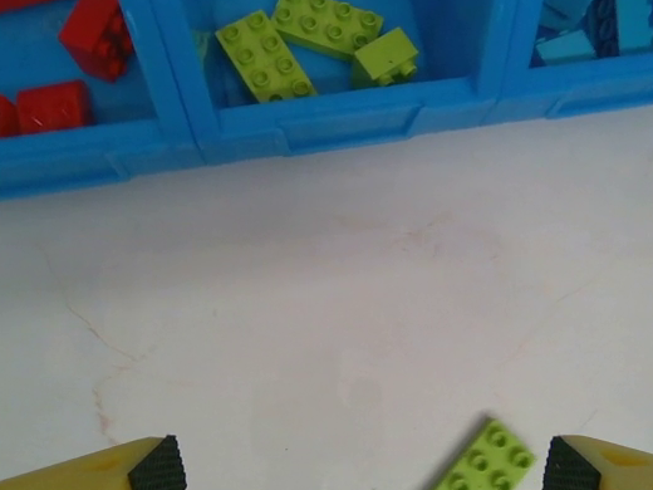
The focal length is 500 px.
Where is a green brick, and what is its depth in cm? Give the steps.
Location: (259, 54)
Edges: (243, 77), (288, 48)
Size in the image = sqrt((288 - 243)^2 + (77 - 48)^2) = 54 px
Actual size ≈ 3.1 cm
Distance = focal length * actual size / size in the image = 500 * 3.1 / 54 = 28.7 cm
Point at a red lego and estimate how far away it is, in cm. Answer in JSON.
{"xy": [94, 35], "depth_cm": 25.7}
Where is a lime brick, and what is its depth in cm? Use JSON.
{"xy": [480, 481], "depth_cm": 26.0}
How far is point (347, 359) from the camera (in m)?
0.274
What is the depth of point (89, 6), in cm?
26.0
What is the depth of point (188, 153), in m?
0.244
